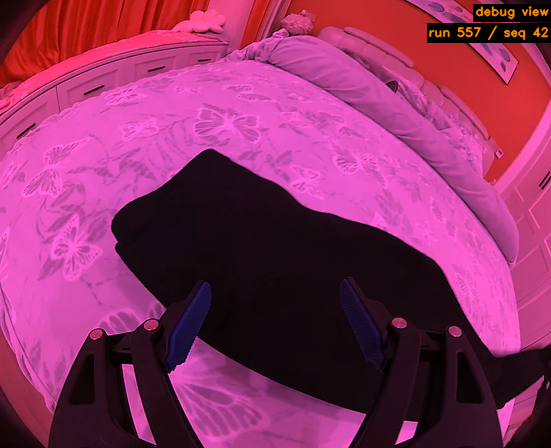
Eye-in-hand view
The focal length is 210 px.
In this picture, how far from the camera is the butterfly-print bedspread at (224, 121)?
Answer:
The depth is 13 inches.
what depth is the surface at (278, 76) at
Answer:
Its depth is about 26 inches.
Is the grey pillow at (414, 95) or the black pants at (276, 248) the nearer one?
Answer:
The black pants, I think.
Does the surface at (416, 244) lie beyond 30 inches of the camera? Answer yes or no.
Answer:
no
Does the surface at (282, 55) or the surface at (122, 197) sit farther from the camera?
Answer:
The more distant is the surface at (282, 55).
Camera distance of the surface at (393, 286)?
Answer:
The surface at (393, 286) sits about 9 inches away.
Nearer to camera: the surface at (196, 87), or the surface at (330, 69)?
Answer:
The surface at (196, 87) is in front.
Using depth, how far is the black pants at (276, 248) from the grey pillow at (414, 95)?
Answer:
That's roughly 53 inches.
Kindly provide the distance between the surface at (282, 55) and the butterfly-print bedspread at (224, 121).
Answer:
Roughly 27 inches in a straight line.
